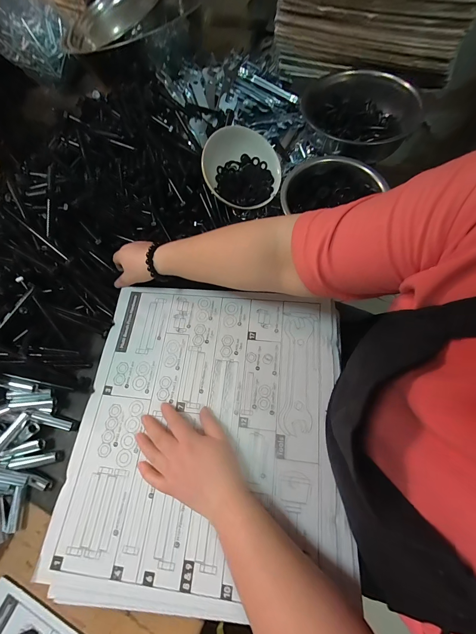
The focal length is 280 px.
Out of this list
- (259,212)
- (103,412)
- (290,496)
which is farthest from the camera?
(259,212)

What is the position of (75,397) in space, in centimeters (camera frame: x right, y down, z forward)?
(-25.0, 12.4, 43.2)

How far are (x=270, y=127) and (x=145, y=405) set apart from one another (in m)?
0.633

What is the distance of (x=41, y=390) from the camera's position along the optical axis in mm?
407

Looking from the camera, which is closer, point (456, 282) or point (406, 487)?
point (456, 282)

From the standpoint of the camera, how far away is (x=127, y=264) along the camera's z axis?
42.3 centimetres

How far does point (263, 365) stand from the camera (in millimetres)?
395

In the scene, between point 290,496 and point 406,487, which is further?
point 290,496

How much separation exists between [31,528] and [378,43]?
3.488ft

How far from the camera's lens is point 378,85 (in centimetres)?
57.4

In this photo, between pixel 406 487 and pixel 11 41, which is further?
pixel 11 41

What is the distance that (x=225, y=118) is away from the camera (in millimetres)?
559

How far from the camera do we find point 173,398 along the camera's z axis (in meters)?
0.387

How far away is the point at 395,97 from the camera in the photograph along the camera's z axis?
0.574 m

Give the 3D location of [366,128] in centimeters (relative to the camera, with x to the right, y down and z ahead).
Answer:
(26.3, -38.7, 57.4)

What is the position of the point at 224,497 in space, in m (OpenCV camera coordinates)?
(-0.014, 0.195, 0.302)

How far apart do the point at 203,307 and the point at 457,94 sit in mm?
1157

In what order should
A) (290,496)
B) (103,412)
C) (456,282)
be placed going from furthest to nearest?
1. (103,412)
2. (290,496)
3. (456,282)

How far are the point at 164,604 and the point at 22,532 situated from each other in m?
0.217

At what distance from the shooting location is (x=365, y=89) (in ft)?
1.905

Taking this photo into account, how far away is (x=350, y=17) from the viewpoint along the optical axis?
1.949 feet

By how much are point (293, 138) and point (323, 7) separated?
0.941 ft

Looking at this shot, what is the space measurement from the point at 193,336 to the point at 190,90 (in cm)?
52.1
